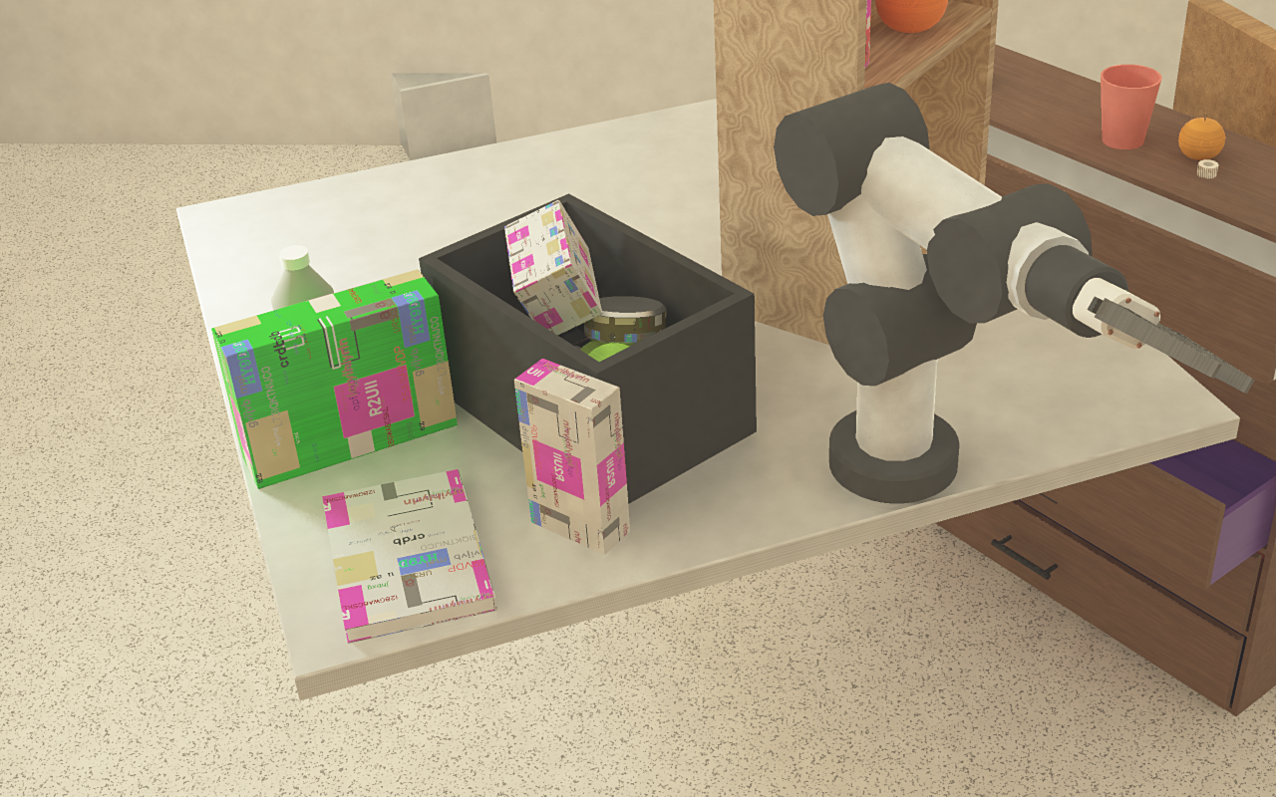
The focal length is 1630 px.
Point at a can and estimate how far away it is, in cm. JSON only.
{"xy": [626, 320], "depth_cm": 164.7}
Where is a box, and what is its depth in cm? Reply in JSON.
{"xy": [573, 454], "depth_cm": 150.7}
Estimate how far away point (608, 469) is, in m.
1.514
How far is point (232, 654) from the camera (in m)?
2.678
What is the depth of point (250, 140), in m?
4.251
